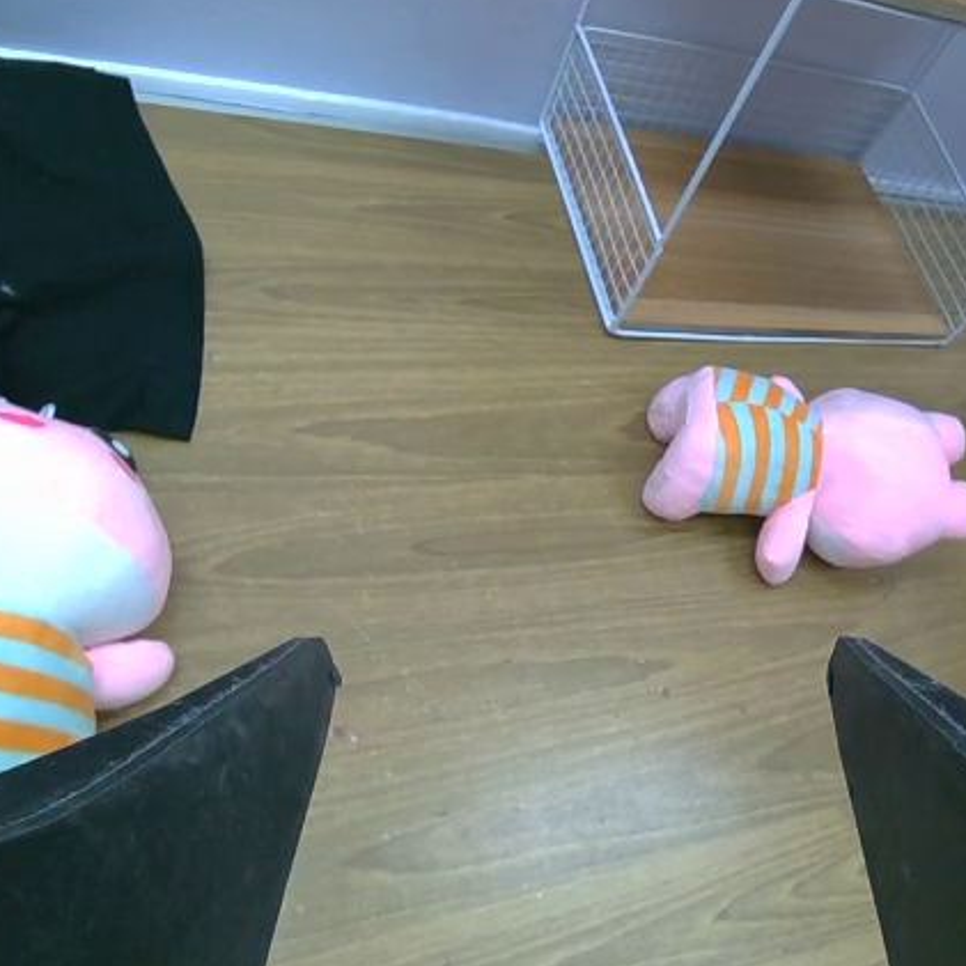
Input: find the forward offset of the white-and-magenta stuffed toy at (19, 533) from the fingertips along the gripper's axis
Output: 126 mm
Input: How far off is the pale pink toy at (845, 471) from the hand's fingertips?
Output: 389 mm
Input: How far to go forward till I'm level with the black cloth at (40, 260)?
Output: 314 mm
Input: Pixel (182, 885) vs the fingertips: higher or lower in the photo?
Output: lower
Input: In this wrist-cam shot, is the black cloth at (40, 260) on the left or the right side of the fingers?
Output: left
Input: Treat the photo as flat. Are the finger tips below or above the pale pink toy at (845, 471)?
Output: below
